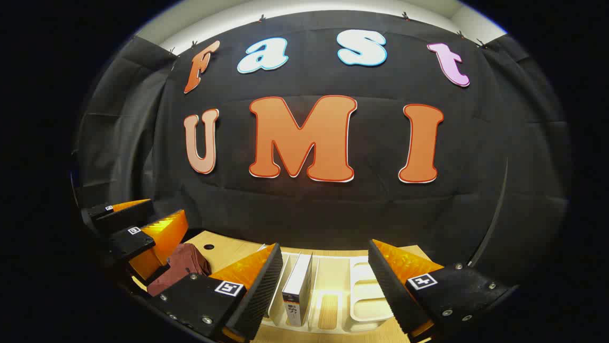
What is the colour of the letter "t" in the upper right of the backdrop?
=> Pinkish purple
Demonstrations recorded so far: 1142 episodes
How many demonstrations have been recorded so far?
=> 1142 episodes
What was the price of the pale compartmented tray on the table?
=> The price of the tray cannot be determined from the photo.
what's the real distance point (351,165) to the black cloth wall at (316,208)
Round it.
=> Close to 21 cm.
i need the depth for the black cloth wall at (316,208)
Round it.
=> The black cloth wall at (316,208) sits about 59 cm away.
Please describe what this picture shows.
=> A fisheye view shows gripper fingers with orange parts above a wooden table holding a pale compartmented tray, with large decorative letters on a black cloth backdrop behind it.
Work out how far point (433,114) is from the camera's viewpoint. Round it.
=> Around 45 cm.
